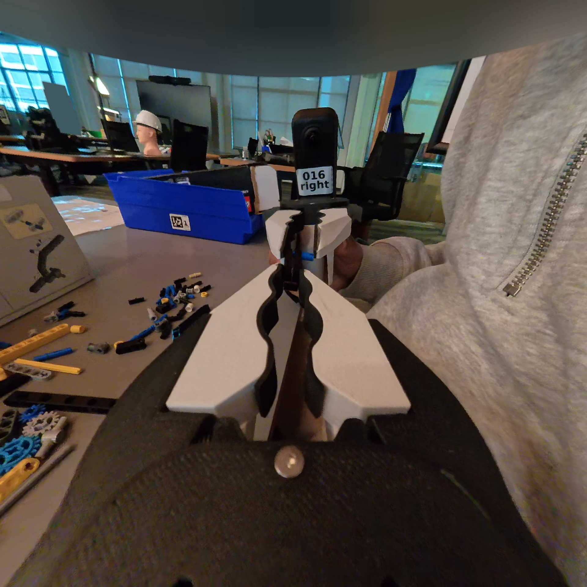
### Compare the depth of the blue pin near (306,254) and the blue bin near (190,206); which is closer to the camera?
That's the blue pin.

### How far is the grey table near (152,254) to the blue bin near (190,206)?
Looks like 11.7 centimetres.

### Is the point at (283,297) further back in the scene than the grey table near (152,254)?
no

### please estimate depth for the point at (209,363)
I'd say 7.6 centimetres.

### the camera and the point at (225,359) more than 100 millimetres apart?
no

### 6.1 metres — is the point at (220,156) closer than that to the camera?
yes

